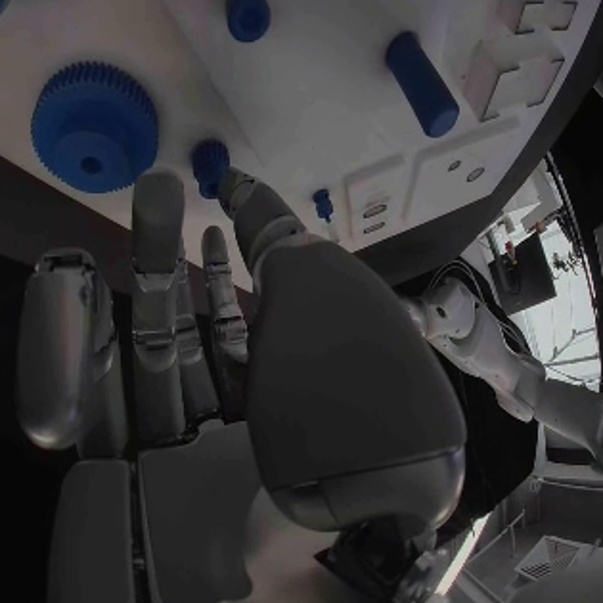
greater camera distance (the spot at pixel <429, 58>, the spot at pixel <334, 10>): the spot at pixel <429, 58>
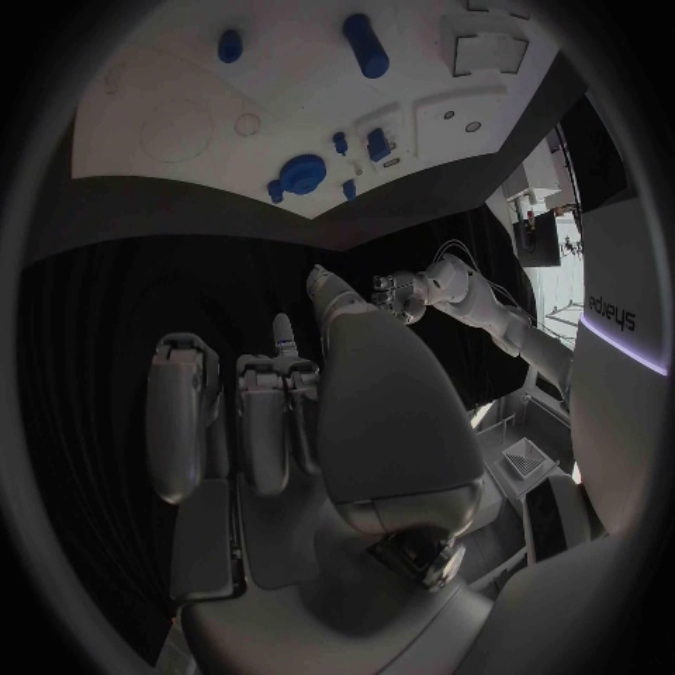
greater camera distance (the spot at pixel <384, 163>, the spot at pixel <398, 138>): the spot at pixel <384, 163>
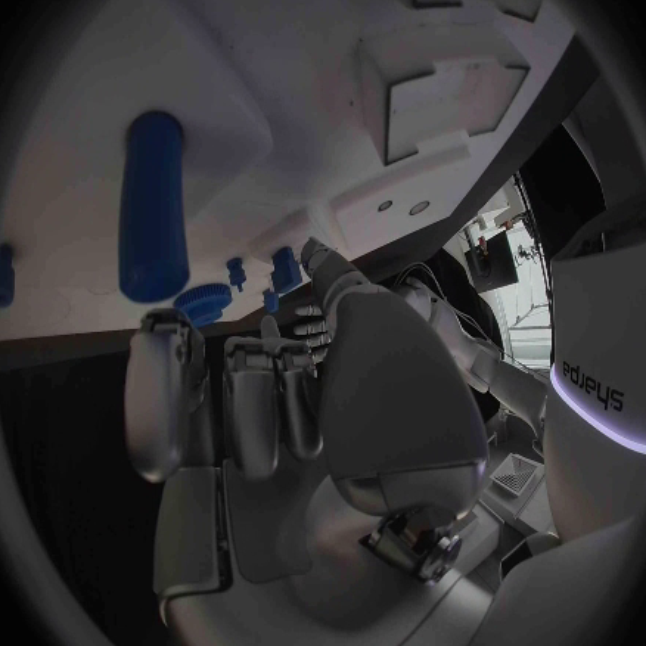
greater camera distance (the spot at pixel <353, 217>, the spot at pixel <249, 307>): the spot at pixel <249, 307>
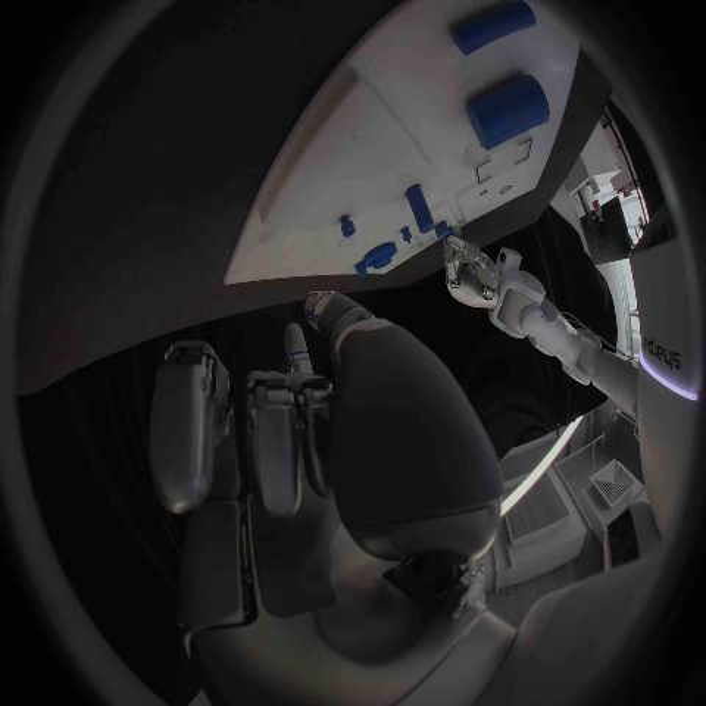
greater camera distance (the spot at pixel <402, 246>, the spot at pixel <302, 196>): the spot at pixel <402, 246>
